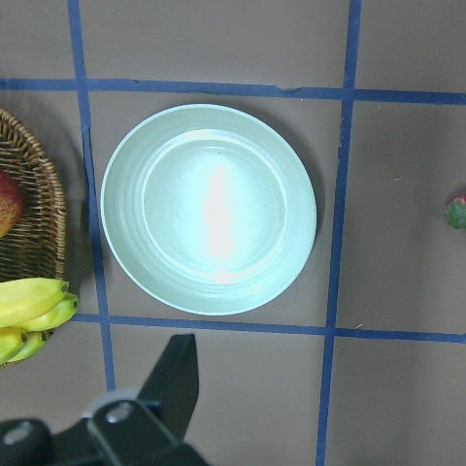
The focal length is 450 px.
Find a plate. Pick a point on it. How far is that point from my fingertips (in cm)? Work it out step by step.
Where the fingertips would meet: at (332, 341), depth ~ 15.9 cm
Plate: at (209, 203), depth ~ 42.6 cm
Forward = object depth - fingertip depth = 42.6 - 15.9 = 26.7 cm
Right of the fingertips ~ -9.7 cm
Down from the fingertips ~ -6.5 cm
Distance = sqrt(forward**2 + right**2 + down**2) = sqrt(26.7**2 + (-9.7)**2 + (-6.5)**2) = 29.1 cm
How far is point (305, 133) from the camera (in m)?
0.41
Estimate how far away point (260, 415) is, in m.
0.51
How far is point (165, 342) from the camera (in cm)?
48.3
